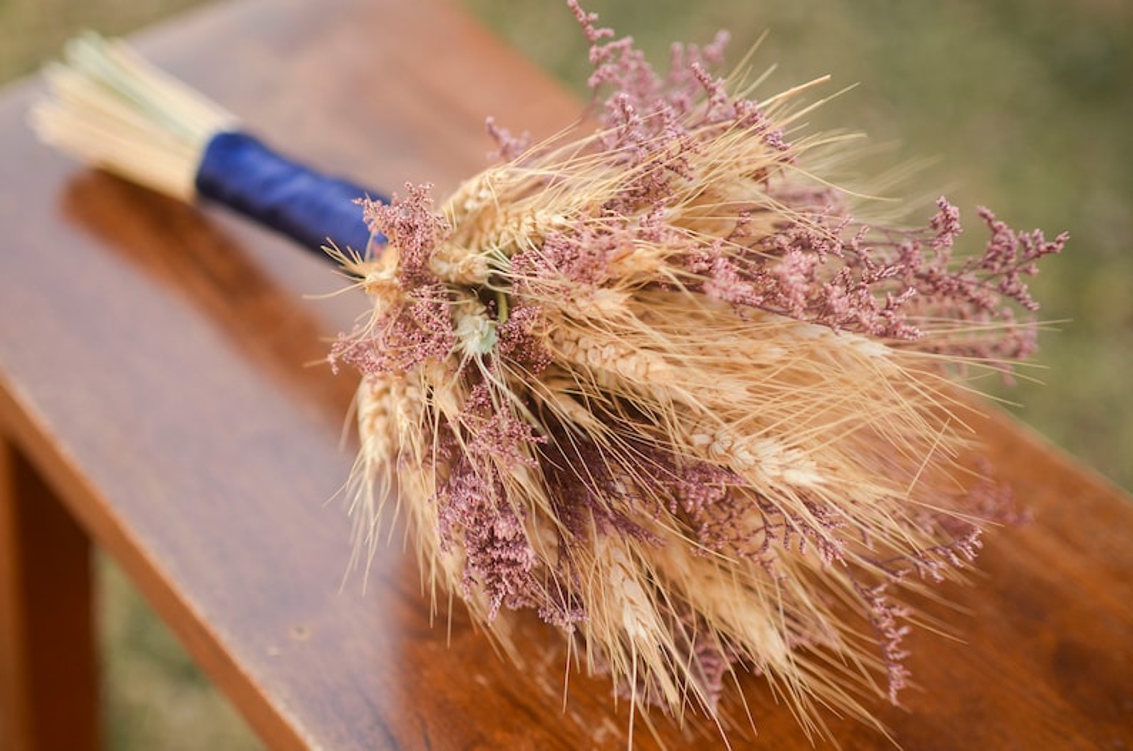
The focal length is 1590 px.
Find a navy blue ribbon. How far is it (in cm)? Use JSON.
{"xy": [284, 193], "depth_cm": 67.7}
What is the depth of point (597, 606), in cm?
52.7
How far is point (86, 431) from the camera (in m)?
0.640
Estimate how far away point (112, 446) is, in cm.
63.6
